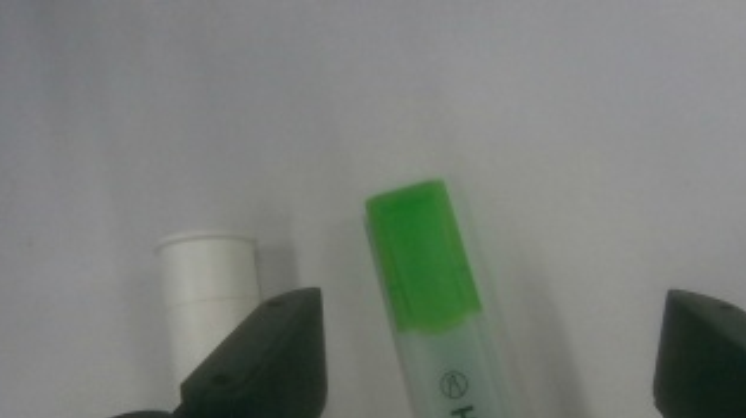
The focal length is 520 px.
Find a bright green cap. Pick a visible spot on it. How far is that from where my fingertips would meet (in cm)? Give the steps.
Where the fingertips would meet: pixel (484, 315), depth ≈ 11.2 cm
Bright green cap: pixel (412, 214), depth ≈ 14.5 cm
Ahead = object depth − fingertip depth = 14.5 − 11.2 = 3.3 cm
Right of the fingertips ≈ -1.8 cm
Down from the fingertips ≈ -2.6 cm
Straight-line distance = √(ahead² + right² + down²) = √(3.3² + (-1.8)² + (-2.6)²) = 4.6 cm
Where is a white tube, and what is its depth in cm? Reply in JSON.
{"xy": [207, 257], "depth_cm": 13.4}
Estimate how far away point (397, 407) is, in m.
0.149
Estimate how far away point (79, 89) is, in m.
0.169
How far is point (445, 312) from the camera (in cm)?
13.9
